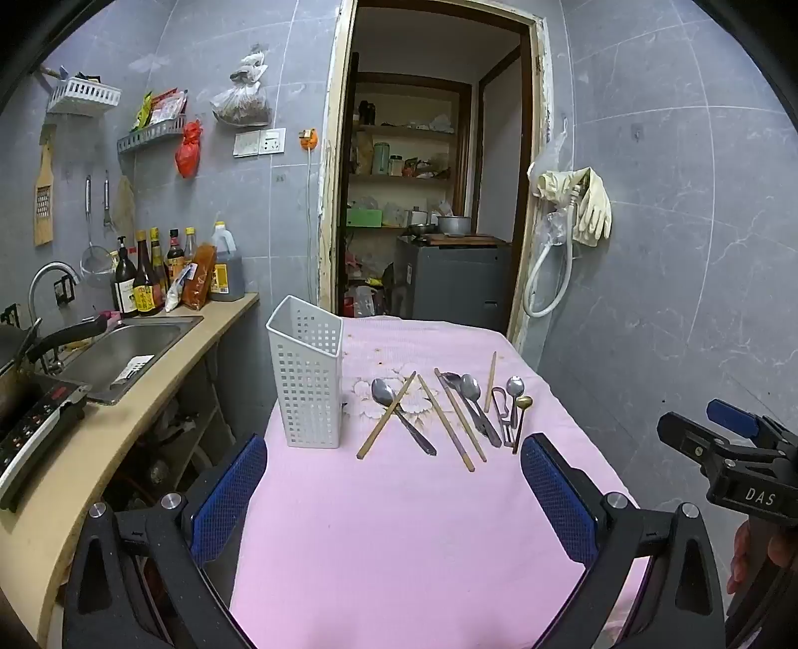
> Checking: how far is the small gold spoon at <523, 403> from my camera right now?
It's about 19.1 inches away.
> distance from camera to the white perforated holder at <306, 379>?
About 13.0 inches.
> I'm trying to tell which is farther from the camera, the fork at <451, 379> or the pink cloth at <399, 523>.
I'd go with the fork.
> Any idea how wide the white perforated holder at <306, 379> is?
I'd estimate 3.0 inches.
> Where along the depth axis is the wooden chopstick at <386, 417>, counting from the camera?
I'd estimate 17.4 inches.
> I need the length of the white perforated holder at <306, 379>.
Approximately 7.7 inches.
